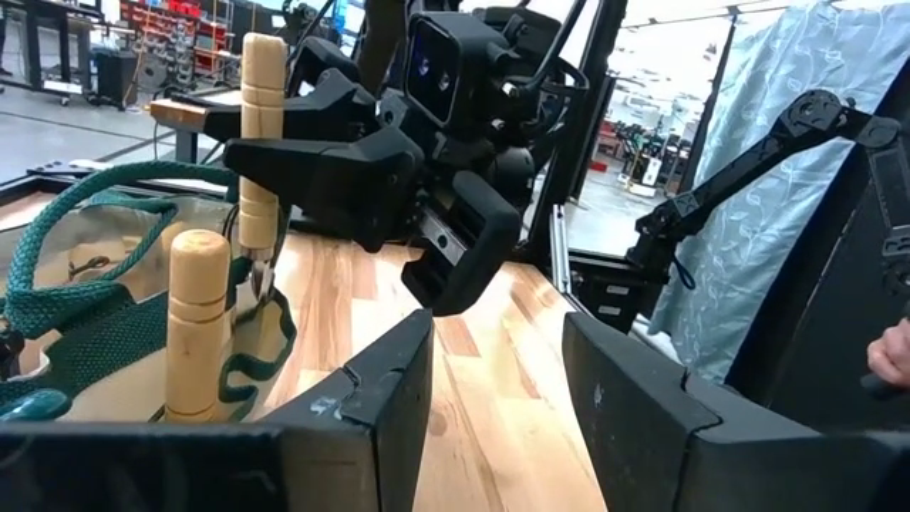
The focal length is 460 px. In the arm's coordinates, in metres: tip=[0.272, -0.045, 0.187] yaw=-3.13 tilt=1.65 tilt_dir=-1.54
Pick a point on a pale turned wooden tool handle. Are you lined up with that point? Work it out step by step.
Pale turned wooden tool handle: at (201, 249)
Spot straight below the gripper: below the image
Gap right in the image ≈ -0.091 m
Gap up in the image ≈ 0.037 m
Image right, in the arm's axes = (cos(yaw), sin(yaw)) = (cos(-3.13), sin(-3.13)) = (-1.000, -0.012)
Image up, in the arm's axes = (-sin(yaw), cos(yaw)) = (0.012, -1.000)
Move = gap right × image right + gap up × image up = -0.091 × (-1.000, -0.012) + 0.037 × (0.012, -1.000) = (0.091, -0.036) m
Target = tip + move = (0.272, -0.045) + (0.091, -0.036) = (0.363, -0.081) m
Length of the move = √(0.091² + (-0.036)²) = 0.098 m
Lined up (within 0.02 m)? 0.098 ≥ 0.02, so no
